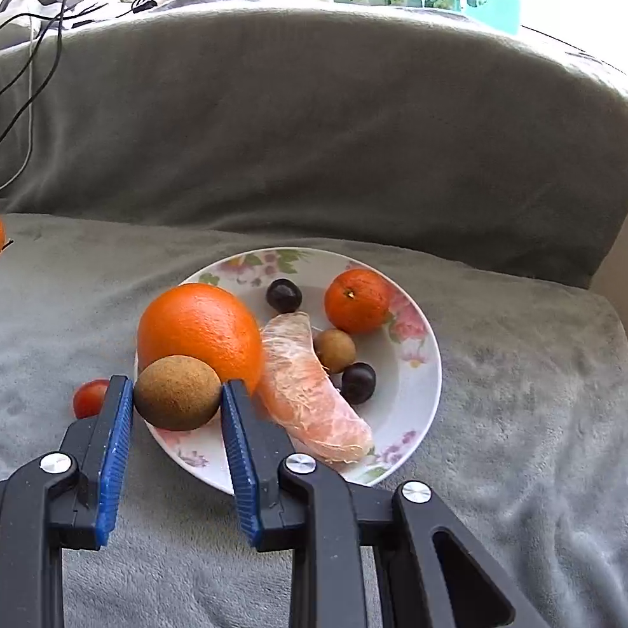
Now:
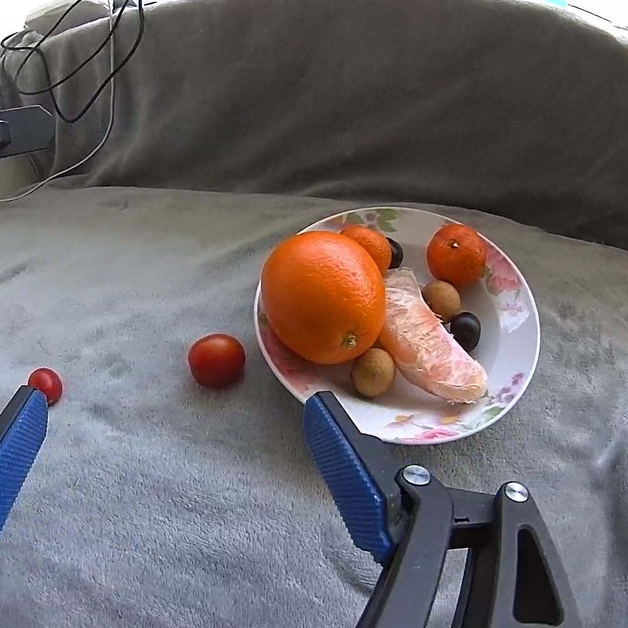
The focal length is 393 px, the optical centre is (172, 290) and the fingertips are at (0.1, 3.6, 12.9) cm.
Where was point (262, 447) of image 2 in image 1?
[140, 493]
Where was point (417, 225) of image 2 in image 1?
[319, 267]
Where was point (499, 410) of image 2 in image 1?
[383, 471]
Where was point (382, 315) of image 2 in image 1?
[258, 373]
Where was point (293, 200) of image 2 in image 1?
[199, 235]
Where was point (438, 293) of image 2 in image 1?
[331, 343]
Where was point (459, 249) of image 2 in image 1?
[355, 299]
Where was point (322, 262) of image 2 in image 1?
[189, 324]
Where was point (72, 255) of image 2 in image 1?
out of view
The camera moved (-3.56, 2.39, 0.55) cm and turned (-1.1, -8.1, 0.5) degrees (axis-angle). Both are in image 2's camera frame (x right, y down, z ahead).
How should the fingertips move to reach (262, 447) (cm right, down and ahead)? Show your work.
Match in image 1: (140, 493)
Lens distortion: too large to triangulate
Depth ≈ 18.7 cm
Right of the camera ≈ 4.6 cm
Down from the camera ≈ 8.1 cm
From the fingertips = (right, down, depth) - fingertips = (4.6, 8.1, 18.7) - (0.1, 3.6, 12.9) = (4.5, 4.5, 5.8) cm
Between the fingers? no
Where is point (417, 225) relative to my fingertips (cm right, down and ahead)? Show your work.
Match in image 1: (319, 267)
Lens distortion: too large to triangulate
Depth ≈ 23.5 cm
Right of the camera ≈ 17.3 cm
Down from the camera ≈ -4.6 cm
From the fingertips = (right, down, depth) - fingertips = (17.3, -4.6, 23.5) - (0.1, 3.6, 12.9) = (17.2, -8.2, 10.6) cm
Between the fingers? no
